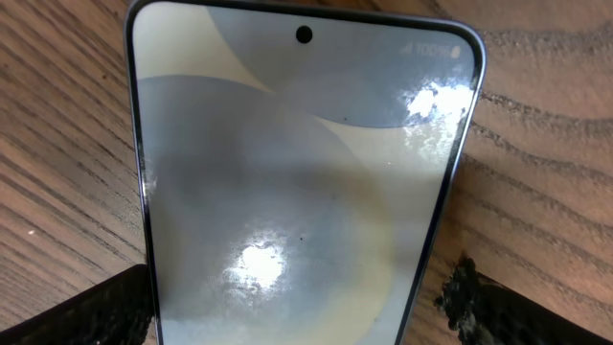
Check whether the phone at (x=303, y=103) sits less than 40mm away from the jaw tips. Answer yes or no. No
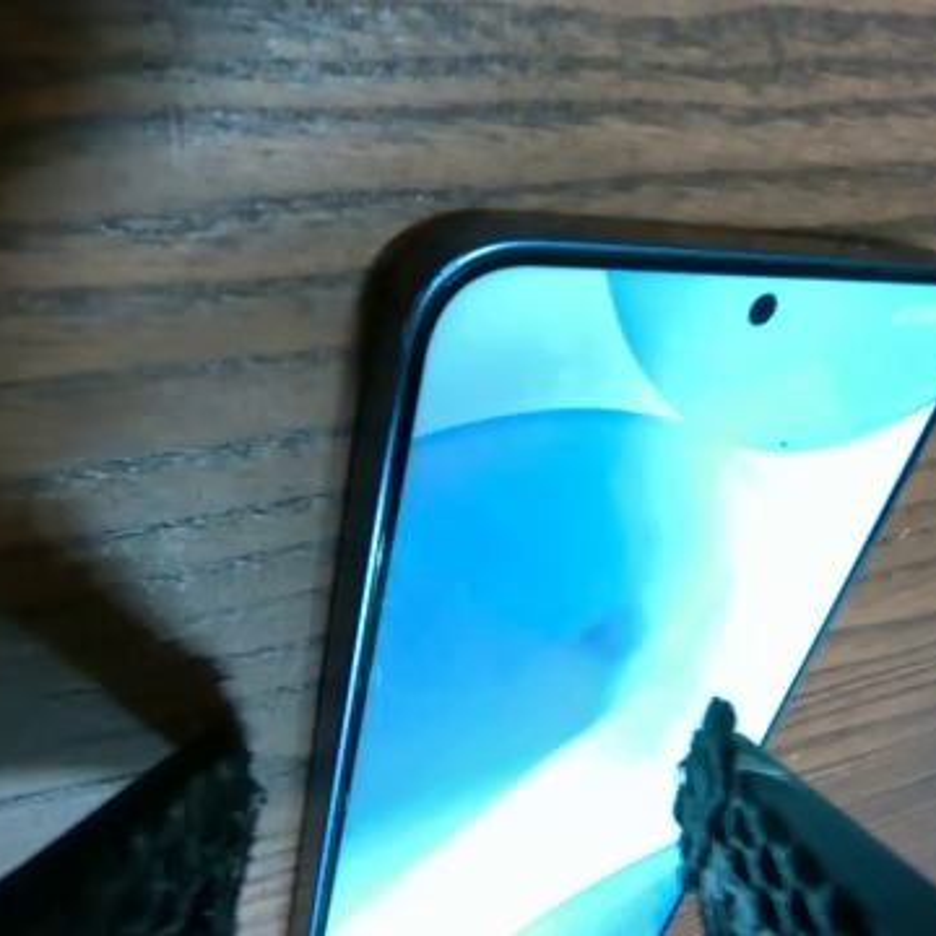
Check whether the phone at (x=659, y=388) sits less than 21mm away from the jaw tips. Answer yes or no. No
